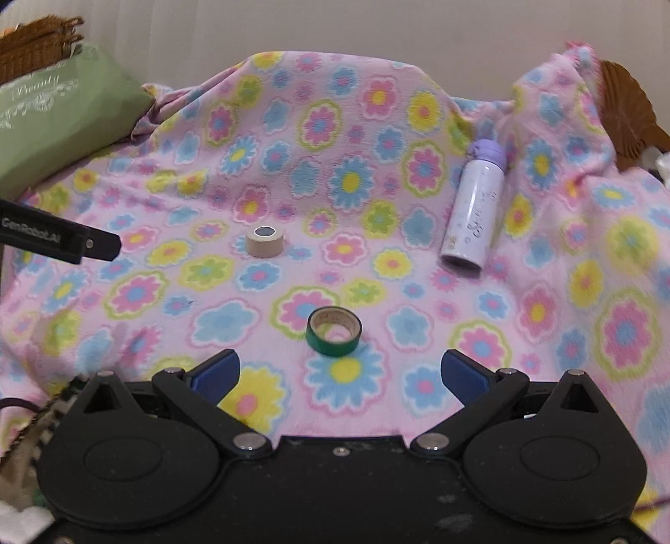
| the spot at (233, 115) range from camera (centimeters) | 45 |
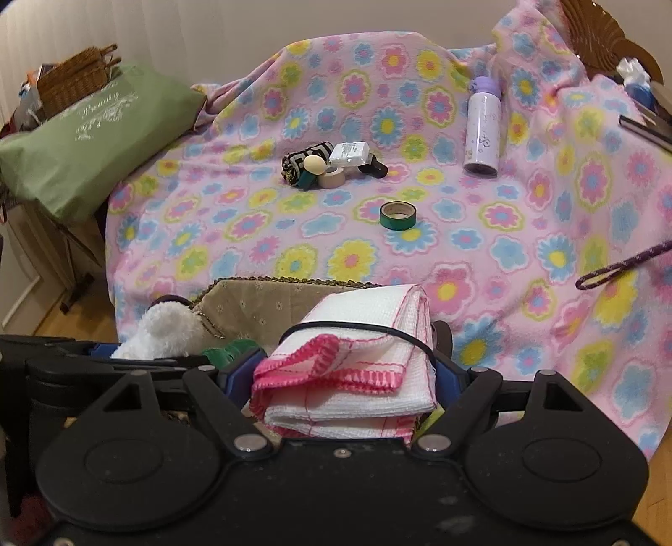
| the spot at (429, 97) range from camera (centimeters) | 51 |
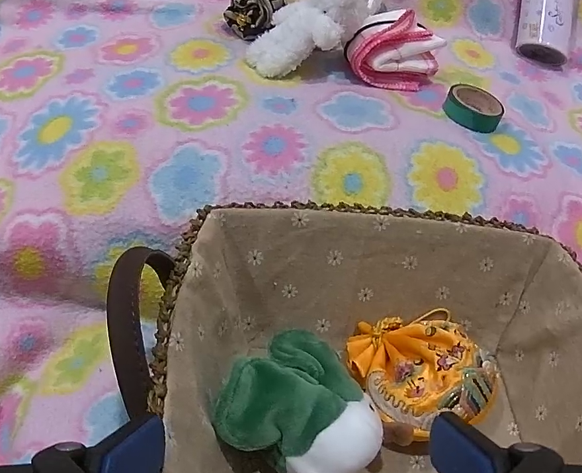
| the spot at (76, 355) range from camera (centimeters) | 27 |
